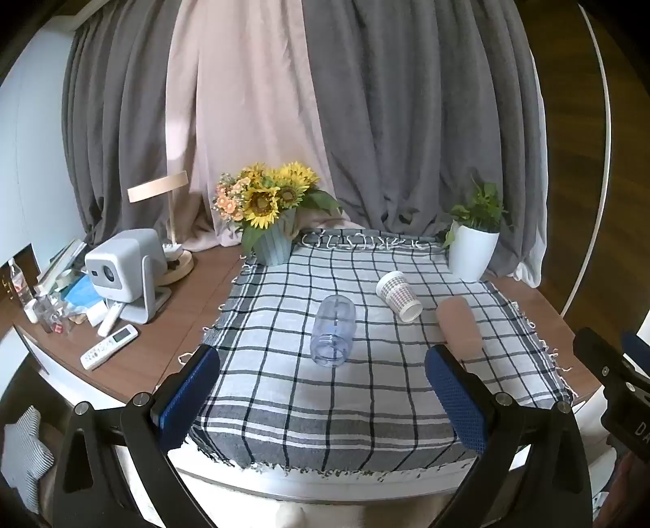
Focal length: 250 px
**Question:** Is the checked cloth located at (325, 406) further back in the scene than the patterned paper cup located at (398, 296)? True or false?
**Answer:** false

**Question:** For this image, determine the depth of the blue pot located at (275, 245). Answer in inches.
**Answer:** Roughly 25.7 in from the viewpoint.

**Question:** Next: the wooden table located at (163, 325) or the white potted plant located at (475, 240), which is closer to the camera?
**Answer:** The wooden table, it seems.

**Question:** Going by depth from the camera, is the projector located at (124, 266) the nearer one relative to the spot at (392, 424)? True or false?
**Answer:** false

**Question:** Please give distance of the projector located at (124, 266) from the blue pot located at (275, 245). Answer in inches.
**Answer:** Close to 15.2 in.

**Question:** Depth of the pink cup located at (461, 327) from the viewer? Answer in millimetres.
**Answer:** 389 mm.

